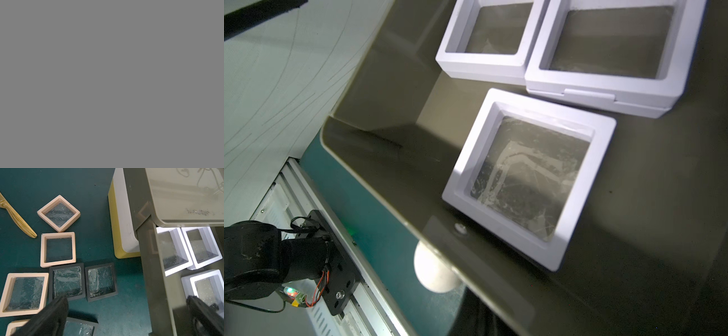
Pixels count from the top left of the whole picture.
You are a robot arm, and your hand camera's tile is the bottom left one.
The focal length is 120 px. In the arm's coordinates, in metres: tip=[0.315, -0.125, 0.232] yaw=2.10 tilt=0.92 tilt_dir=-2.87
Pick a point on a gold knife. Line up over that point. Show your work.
Gold knife: pixel (5, 202)
Where the gripper would land: (98, 295)
Offset right in the picture ≈ -0.228 m
Offset up in the picture ≈ 0.184 m
Picture right, in the arm's axes = (cos(yaw), sin(yaw)) = (cos(2.10), sin(2.10)) = (-0.505, 0.863)
Picture up, in the arm's axes = (-sin(yaw), cos(yaw)) = (-0.863, -0.505)
Move = offset right × picture right + offset up × picture up = -0.228 × (-0.505, 0.863) + 0.184 × (-0.863, -0.505) = (-0.044, -0.290) m
Target = tip + move = (0.315, -0.125) + (-0.044, -0.290) = (0.271, -0.415) m
Distance to move = √((-0.044)² + (-0.290)²) = 0.293 m
Lined up before the move (within 0.02 m)? 0.293 ≥ 0.02, so no
